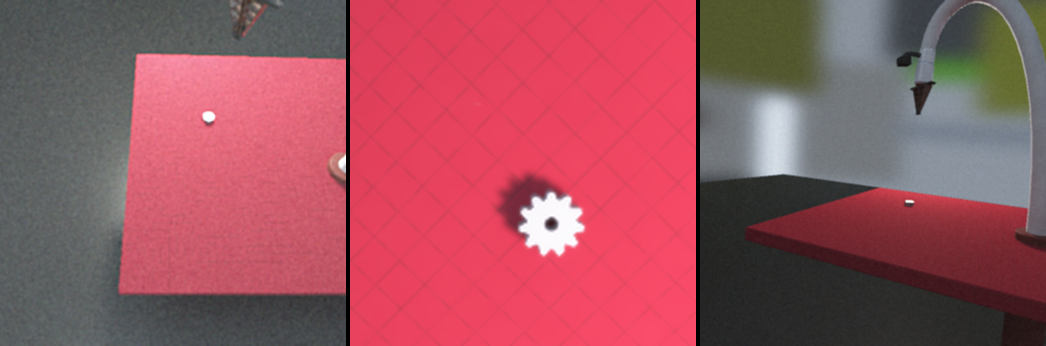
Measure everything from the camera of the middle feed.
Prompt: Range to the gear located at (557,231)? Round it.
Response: 43 centimetres

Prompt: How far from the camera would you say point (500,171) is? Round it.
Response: 44 centimetres

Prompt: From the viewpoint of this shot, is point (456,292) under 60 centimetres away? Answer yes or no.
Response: yes

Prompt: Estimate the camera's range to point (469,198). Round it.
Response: 44 centimetres

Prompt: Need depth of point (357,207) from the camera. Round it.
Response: 43 centimetres

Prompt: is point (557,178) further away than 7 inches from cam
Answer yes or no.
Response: yes

